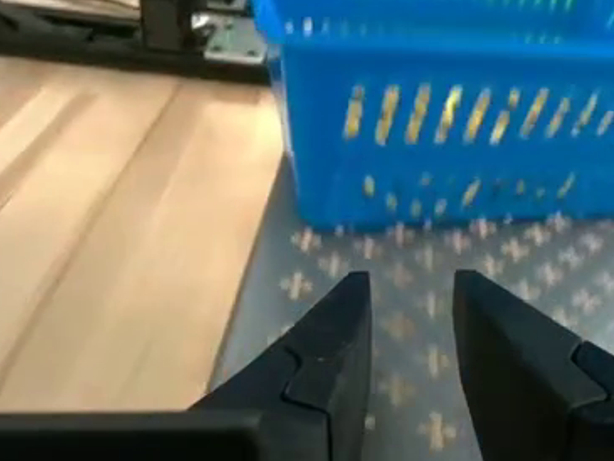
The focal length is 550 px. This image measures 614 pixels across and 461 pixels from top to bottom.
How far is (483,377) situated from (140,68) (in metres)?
0.468

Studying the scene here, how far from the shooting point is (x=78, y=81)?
47.4cm

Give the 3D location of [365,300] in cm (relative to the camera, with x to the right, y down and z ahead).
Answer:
(1.0, 1.1, 9.0)

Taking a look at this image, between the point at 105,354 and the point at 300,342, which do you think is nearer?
the point at 300,342

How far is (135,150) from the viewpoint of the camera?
1.322ft

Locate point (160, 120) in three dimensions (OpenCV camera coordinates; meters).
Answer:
(-0.111, -0.085, 0.435)

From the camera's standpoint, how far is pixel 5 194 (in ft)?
1.180

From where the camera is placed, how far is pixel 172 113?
0.445m

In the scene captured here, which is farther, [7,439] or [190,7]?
[190,7]

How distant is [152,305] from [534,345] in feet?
0.827

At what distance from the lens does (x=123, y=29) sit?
1.687 feet

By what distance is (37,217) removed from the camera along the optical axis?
34.3cm

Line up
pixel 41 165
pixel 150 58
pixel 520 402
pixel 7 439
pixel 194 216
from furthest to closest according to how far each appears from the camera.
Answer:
pixel 150 58 > pixel 41 165 > pixel 194 216 > pixel 520 402 > pixel 7 439

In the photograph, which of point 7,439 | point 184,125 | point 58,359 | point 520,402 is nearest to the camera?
point 7,439

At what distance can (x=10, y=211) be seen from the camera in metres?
0.347

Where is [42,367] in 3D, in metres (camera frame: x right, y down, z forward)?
(-0.119, 0.062, 0.266)

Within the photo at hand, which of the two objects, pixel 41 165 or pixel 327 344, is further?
pixel 41 165

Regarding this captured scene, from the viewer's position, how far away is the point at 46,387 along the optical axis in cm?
25.9

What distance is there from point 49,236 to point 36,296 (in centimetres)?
4.7

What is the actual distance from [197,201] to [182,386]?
0.448 feet

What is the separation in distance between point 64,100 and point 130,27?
10.9 cm

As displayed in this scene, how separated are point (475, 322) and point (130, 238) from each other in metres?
0.277

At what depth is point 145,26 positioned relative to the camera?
18.54 inches
